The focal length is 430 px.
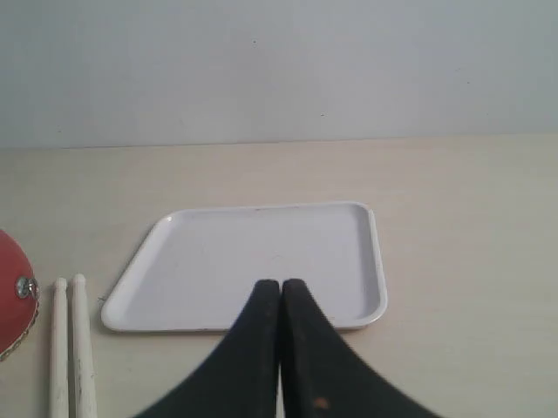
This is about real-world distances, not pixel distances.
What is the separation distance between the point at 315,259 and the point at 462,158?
288 mm

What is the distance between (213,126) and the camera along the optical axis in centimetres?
74.1

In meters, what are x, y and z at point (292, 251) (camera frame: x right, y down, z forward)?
(0.016, 0.063, 0.455)

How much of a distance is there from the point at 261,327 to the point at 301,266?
0.348m

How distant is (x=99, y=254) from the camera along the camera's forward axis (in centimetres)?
50.4

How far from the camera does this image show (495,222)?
18.09 inches

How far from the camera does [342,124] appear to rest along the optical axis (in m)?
0.688

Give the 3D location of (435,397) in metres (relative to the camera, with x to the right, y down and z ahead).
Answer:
(0.109, 0.142, 0.299)

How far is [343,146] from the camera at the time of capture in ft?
2.209

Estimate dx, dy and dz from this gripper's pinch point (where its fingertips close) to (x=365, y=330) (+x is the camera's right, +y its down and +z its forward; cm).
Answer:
(7.1, 8.1, 23.6)

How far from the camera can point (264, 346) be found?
0.270ft

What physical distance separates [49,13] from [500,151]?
71.5cm

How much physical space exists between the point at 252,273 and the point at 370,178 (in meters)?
0.230

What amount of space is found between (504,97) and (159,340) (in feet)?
1.814

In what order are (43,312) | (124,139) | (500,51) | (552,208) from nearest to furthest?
(43,312) → (552,208) → (500,51) → (124,139)

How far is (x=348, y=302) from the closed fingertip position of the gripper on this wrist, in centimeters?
27.7

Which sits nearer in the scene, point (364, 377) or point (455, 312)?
point (364, 377)

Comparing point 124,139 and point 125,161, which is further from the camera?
point 124,139

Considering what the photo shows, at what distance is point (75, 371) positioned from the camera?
359mm

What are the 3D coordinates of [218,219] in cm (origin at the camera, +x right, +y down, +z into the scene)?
(-7.2, 3.5, 52.8)

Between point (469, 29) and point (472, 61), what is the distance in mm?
45

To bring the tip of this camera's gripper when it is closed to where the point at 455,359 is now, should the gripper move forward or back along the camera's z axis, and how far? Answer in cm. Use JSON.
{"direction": "forward", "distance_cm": 20.3}

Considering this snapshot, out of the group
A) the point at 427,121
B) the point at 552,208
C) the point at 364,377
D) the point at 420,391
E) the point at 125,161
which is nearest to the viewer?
the point at 364,377

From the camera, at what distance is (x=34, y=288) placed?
419 mm

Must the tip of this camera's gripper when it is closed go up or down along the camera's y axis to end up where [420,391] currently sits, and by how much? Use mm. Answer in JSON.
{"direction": "down", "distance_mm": 107}

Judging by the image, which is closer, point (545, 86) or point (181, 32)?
point (545, 86)

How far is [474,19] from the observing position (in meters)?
0.569
